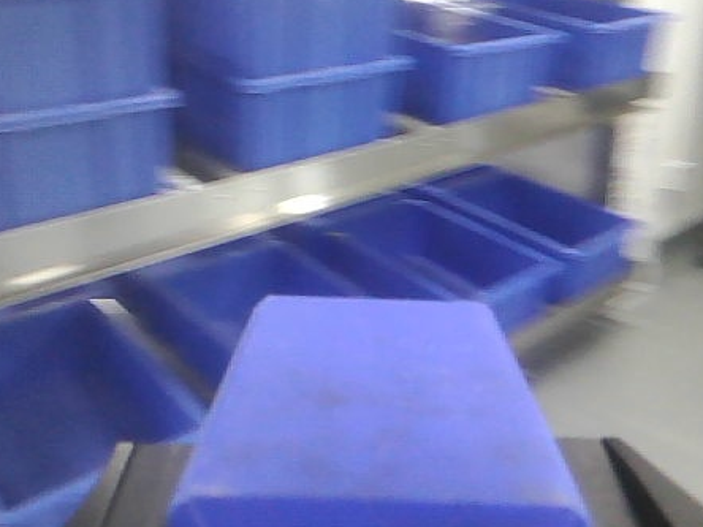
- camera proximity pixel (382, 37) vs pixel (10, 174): pixel (10, 174)
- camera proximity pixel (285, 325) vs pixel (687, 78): pixel (285, 325)
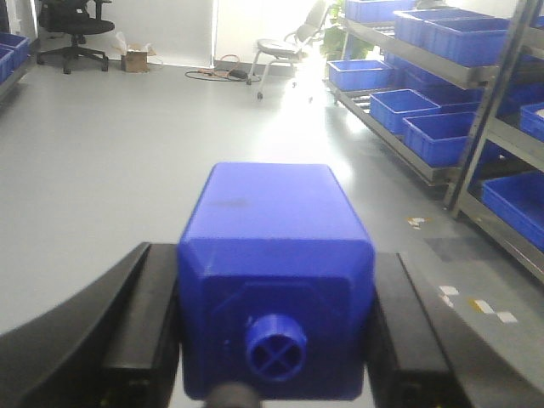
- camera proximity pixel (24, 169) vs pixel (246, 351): pixel (246, 351)
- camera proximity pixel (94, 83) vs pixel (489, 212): pixel (489, 212)
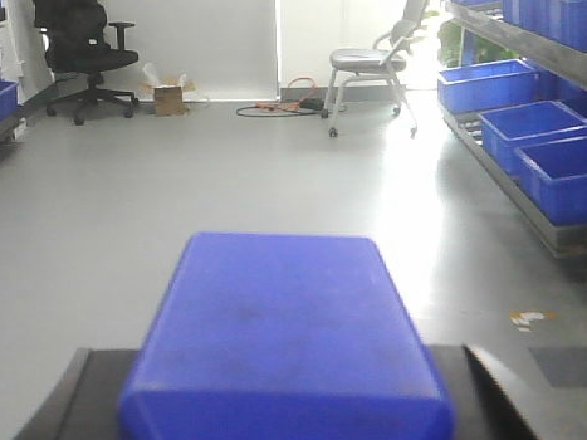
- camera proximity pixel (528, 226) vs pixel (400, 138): pixel (528, 226)
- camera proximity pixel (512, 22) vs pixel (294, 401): pixel (294, 401)
